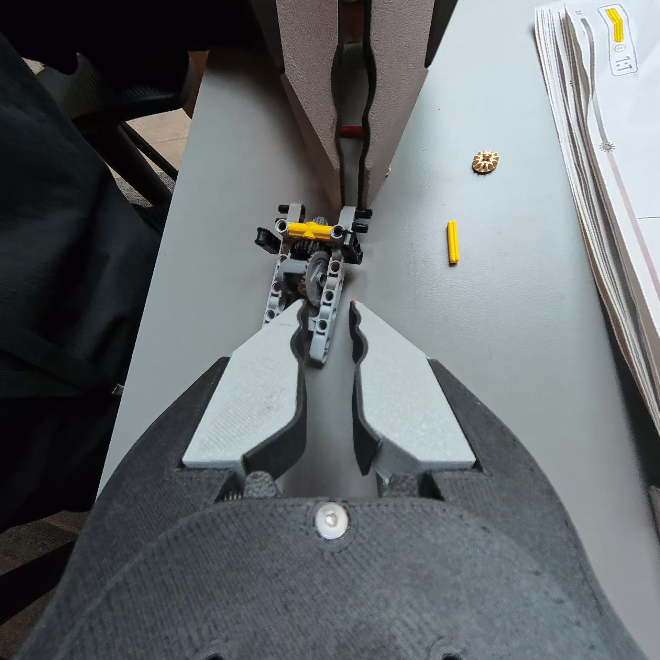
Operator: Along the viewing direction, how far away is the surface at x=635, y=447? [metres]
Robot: 0.11 m.
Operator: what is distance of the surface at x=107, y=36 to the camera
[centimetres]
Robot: 24 cm.
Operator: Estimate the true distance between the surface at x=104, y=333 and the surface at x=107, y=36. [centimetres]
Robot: 26 cm.
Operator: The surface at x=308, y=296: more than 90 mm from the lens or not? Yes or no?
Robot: Yes.
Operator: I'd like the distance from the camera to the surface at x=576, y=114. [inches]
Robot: 6 in.
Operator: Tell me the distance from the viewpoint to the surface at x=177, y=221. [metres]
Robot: 0.21 m.
